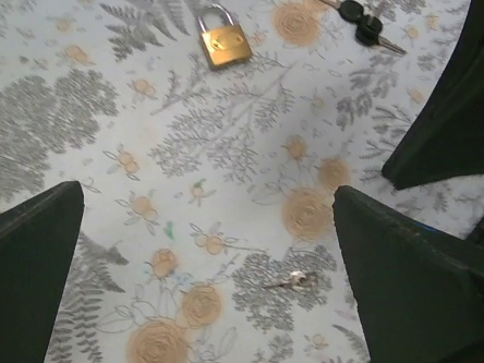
Sweeping across the picture rightward, which of the brass padlock or the key near (351, 10) gets touched last?
a. the key
b. the brass padlock
=> a
From the camera's viewpoint, on which side of the key near (351, 10) is the brass padlock located: right or left?
a. left
b. right
=> a
